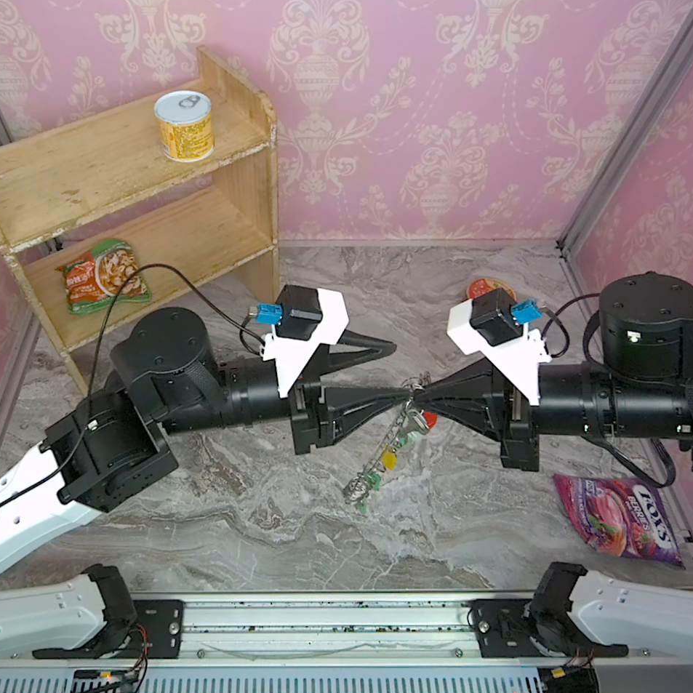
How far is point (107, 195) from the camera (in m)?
0.698
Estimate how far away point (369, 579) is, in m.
0.787
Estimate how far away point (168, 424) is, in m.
0.442
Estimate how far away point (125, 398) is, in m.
0.456
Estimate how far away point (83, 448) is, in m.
0.417
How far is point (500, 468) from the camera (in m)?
0.897
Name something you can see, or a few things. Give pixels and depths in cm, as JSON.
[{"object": "wooden two-tier shelf", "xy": [110, 219], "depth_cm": 68.9}]
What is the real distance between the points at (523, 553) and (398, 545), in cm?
18.8
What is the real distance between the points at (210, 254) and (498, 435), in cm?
58.8
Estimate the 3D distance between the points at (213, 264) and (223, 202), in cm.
15.7
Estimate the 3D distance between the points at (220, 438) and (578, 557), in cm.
58.1
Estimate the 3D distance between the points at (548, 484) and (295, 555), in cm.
42.8
